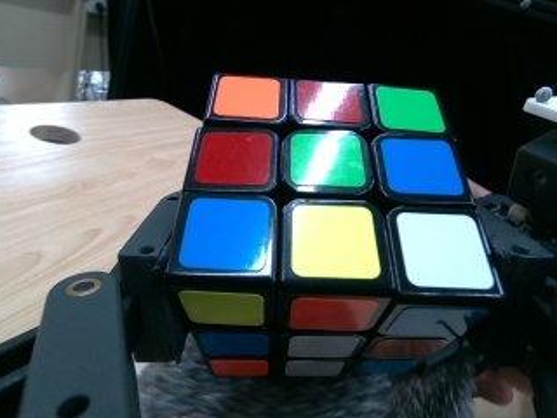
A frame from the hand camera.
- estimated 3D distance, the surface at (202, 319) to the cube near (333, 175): 0.042m.
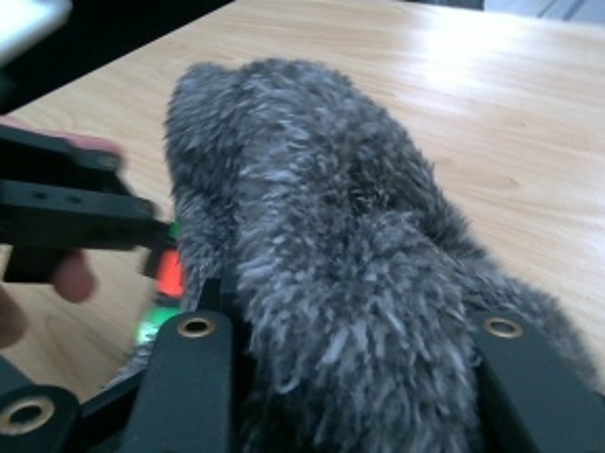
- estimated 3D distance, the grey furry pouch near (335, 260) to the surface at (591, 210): 0.227m.
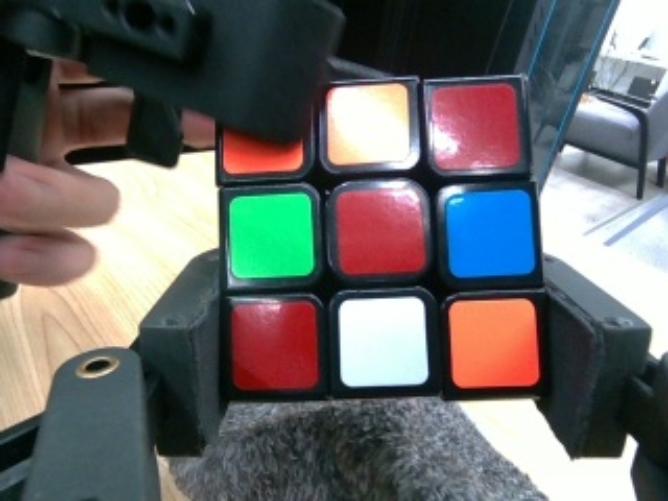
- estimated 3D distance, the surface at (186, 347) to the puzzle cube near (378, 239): 0.037m.
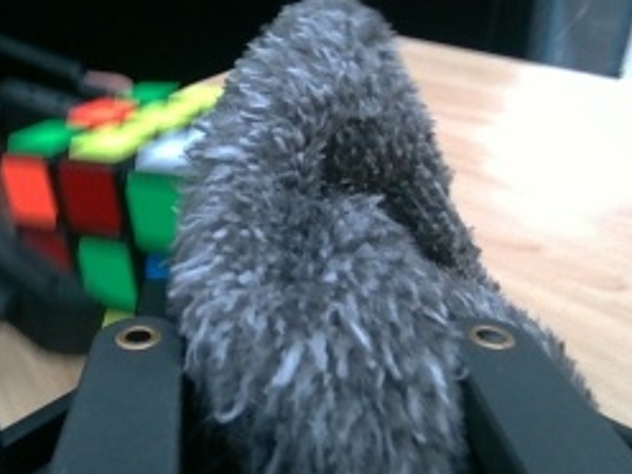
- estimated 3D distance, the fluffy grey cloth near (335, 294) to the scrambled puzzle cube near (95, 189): 0.061m.
